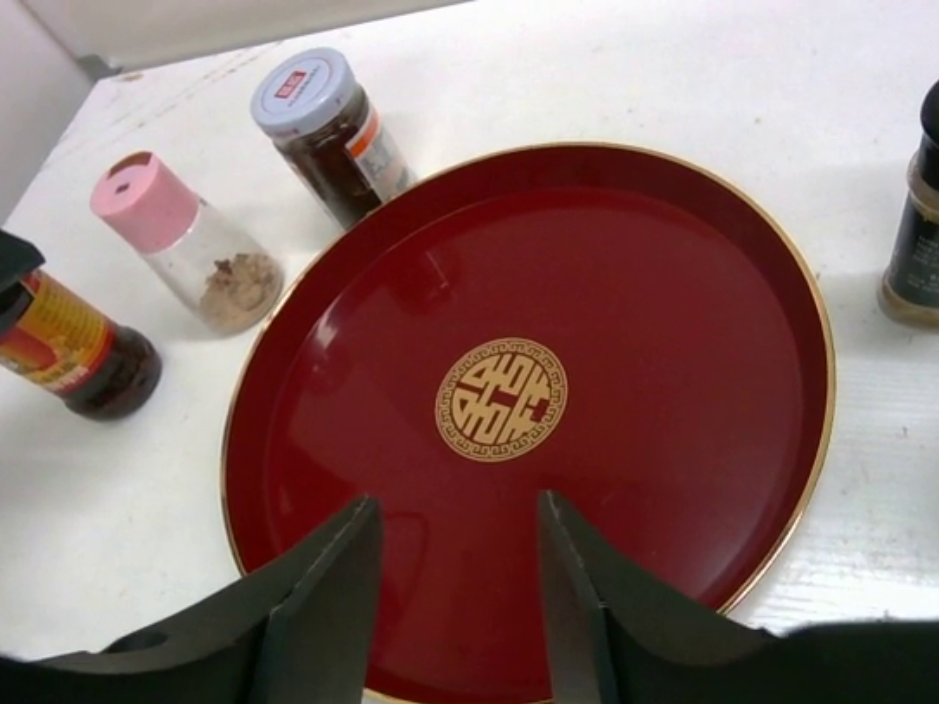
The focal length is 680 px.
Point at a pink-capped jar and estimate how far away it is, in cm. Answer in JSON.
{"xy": [203, 255], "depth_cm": 39.9}
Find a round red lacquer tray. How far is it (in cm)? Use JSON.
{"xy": [583, 320], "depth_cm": 34.9}
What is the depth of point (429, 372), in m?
0.370
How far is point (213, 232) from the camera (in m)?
0.401
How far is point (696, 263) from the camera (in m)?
0.341
